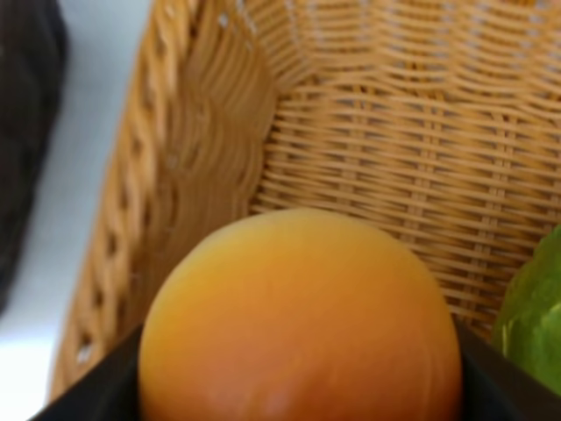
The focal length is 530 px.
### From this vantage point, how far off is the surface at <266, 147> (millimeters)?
About 200 mm

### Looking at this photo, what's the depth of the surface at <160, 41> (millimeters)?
About 144 mm

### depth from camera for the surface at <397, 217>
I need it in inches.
About 7.6 in

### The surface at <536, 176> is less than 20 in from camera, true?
Yes

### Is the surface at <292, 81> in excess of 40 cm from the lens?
No

